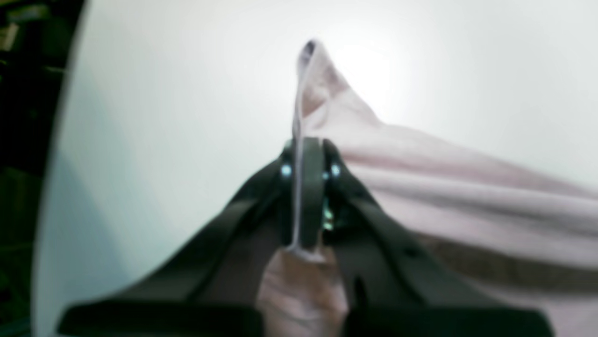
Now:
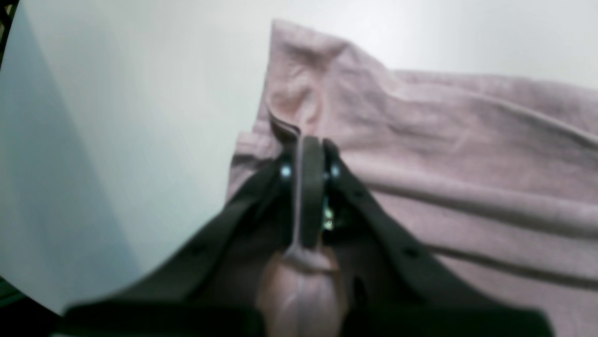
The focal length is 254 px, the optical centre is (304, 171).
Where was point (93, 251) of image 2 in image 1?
out of view
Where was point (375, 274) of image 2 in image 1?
on the gripper
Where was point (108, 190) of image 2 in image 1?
hidden
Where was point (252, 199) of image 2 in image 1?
on the gripper
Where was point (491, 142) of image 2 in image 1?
hidden
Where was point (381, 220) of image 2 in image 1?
on the gripper
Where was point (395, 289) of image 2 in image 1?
on the gripper
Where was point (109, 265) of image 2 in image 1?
out of view
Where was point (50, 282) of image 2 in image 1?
out of view
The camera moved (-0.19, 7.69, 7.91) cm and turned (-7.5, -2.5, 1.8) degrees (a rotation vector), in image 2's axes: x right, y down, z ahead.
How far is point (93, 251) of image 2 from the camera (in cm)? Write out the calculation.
Match in image 1: out of view, so can't triangulate
Estimated depth ≈ 15.2 cm
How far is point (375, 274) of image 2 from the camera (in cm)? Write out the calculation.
Match in image 1: it moves with the camera, so can't triangulate
Estimated depth ≈ 7.0 cm
